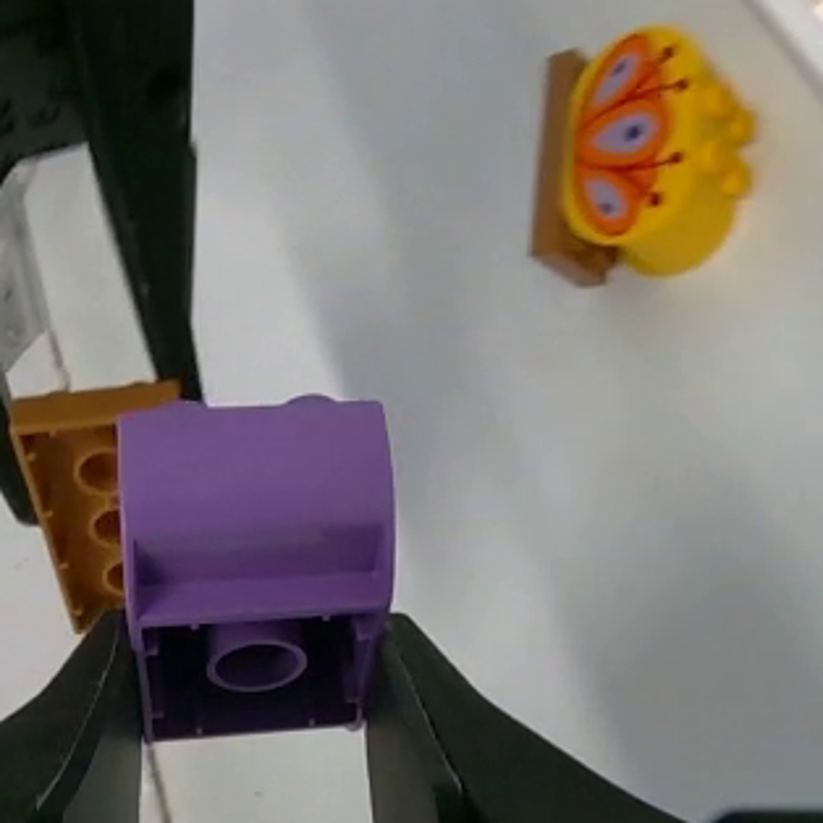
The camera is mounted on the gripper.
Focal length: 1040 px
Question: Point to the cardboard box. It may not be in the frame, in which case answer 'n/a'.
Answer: n/a

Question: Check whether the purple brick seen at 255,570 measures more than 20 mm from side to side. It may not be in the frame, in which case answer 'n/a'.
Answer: yes

